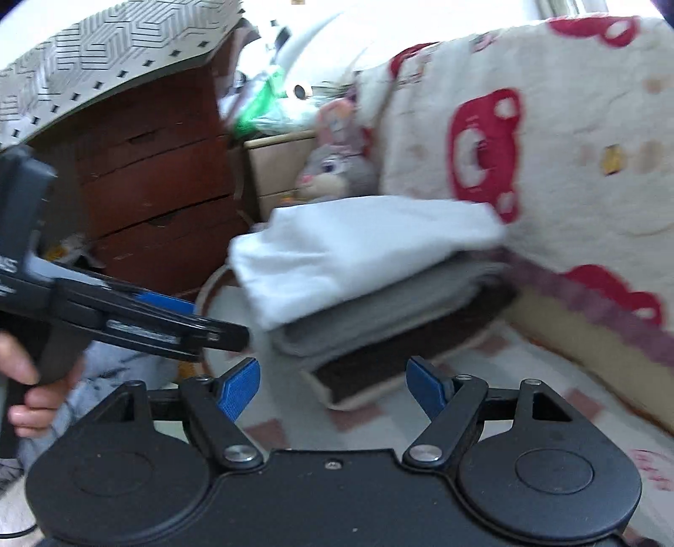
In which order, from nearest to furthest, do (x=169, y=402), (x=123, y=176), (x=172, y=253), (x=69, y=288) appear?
(x=169, y=402) → (x=69, y=288) → (x=123, y=176) → (x=172, y=253)

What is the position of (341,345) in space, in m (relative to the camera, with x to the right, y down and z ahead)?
(0.010, 0.053, 0.320)

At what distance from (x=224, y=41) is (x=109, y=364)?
1.996 feet

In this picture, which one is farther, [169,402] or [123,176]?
[123,176]

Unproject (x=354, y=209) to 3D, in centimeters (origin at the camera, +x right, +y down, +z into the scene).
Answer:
(3.4, -12.3, 44.9)

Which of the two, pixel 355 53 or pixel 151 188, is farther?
pixel 355 53

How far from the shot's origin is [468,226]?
1.221ft

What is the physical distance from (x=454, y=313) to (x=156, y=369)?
49.5cm

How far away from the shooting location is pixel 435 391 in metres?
0.10

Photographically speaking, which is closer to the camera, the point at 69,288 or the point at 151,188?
the point at 69,288

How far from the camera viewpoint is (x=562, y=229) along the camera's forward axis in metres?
0.38

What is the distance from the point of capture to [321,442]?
382 mm

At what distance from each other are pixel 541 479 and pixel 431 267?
1.115 ft

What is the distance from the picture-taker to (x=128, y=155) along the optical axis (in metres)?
0.51

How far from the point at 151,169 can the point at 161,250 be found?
18.3 centimetres

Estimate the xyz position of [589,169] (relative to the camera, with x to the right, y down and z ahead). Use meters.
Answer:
(0.363, -0.175, 0.306)

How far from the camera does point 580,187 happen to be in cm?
32.9

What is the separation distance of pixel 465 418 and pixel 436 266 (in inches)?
12.55

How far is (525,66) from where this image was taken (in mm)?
345

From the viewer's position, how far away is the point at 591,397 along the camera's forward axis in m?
0.33

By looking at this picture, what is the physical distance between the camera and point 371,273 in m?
0.32

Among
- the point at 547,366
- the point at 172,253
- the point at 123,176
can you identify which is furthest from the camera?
the point at 172,253

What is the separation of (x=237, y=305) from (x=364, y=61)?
3.472 feet
